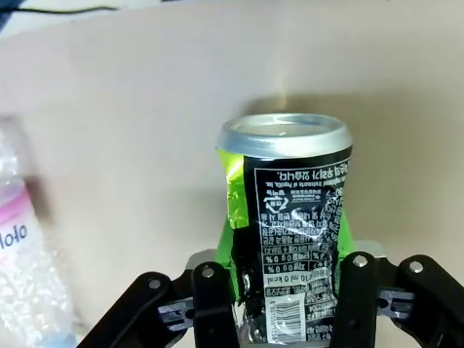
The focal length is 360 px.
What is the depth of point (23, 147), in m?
0.18
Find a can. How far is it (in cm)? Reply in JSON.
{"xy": [286, 161], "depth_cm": 10.8}
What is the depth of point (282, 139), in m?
0.11
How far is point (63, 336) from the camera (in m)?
0.19
